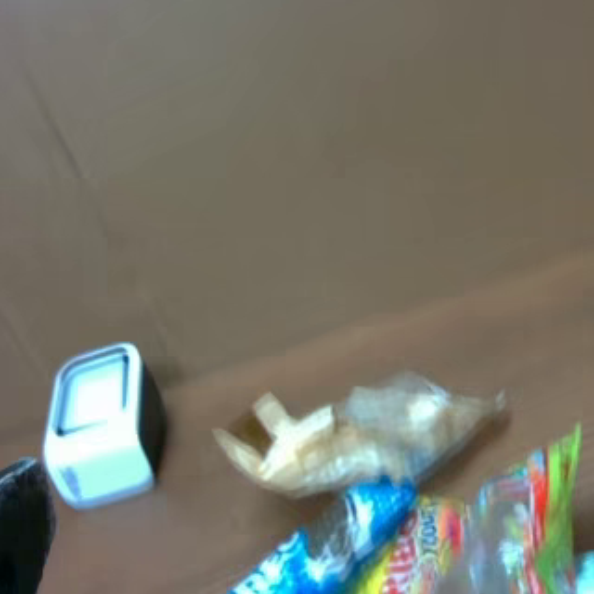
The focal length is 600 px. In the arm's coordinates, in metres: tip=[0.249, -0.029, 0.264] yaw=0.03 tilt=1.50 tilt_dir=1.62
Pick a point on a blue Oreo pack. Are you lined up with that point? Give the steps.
Blue Oreo pack: at (310, 570)
Where the gripper would land, going straight down: below the picture
Gap right in the picture ≈ -0.101 m
Gap up in the picture ≈ 0.176 m
Picture right, in the arm's axes = (cos(yaw), sin(yaw)) = (cos(0.03), sin(0.03)) = (1.000, 0.030)
Picture up, in the arm's axes = (-sin(yaw), cos(yaw)) = (-0.030, 1.000)
Move = gap right × picture right + gap up × picture up = -0.101 × (1.000, 0.030) + 0.176 × (-0.030, 1.000) = (-0.106, 0.173) m
Target = tip + move = (0.249, -0.029) + (-0.106, 0.173) = (0.143, 0.144) m
Length of the move = √((-0.106)² + 0.173²) = 0.203 m
Lined up (within 0.02 m)? 0.203 ≥ 0.02, so no
